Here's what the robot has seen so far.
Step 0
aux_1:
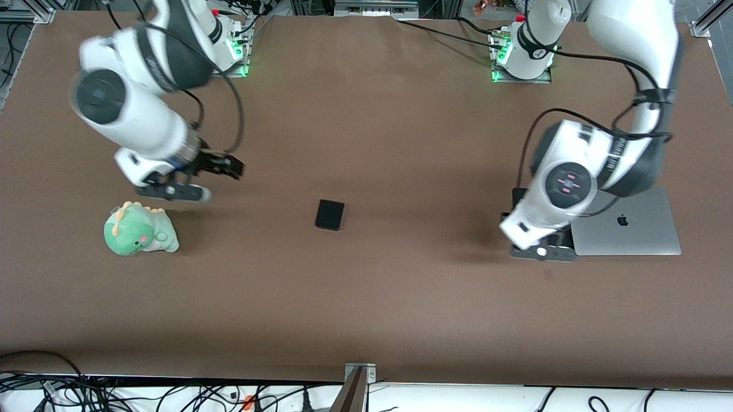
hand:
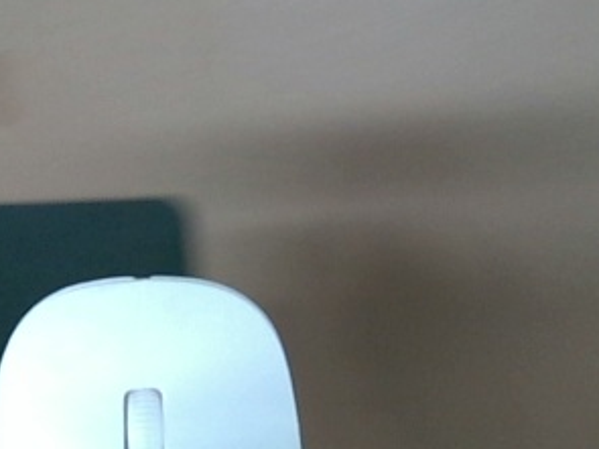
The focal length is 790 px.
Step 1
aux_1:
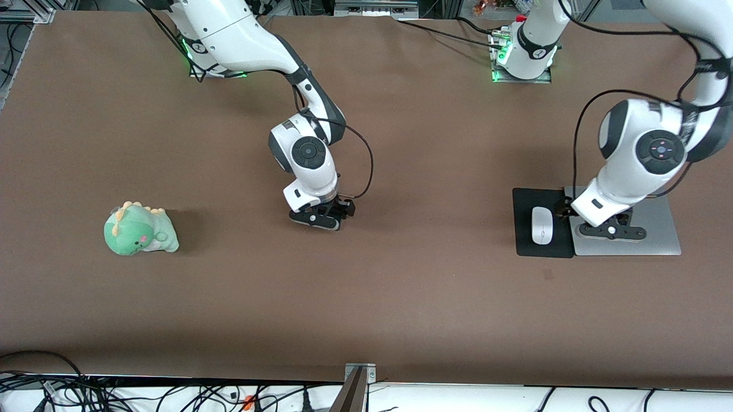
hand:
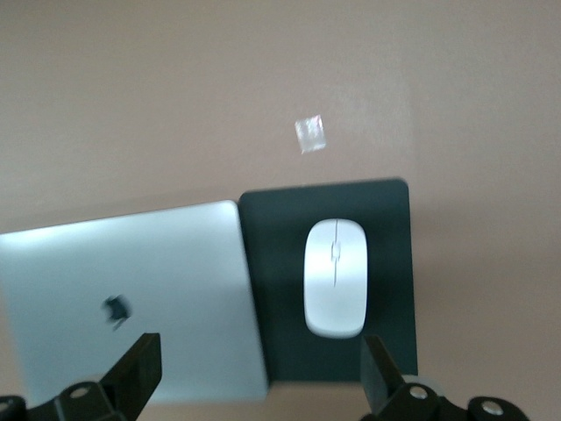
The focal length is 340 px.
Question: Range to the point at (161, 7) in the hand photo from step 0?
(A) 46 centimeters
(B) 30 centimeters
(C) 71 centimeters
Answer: (B)

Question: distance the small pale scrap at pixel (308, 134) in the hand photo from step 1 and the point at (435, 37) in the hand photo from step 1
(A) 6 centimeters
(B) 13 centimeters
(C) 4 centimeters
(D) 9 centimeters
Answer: (B)

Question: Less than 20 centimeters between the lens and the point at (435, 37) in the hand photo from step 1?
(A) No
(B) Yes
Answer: (A)

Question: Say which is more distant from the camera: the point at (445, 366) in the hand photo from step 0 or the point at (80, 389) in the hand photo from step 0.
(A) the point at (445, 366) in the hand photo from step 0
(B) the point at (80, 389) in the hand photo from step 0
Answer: (A)

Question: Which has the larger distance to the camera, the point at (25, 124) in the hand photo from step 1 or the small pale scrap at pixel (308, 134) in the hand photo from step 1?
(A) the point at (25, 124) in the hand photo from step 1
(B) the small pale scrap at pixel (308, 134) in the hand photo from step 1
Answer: (A)

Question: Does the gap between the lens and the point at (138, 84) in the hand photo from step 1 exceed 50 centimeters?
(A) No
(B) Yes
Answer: (A)

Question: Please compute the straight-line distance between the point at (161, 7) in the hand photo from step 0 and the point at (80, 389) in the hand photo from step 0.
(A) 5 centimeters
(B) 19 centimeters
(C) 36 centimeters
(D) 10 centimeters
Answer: (B)

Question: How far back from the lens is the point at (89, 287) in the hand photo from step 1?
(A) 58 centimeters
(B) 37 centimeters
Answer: (B)

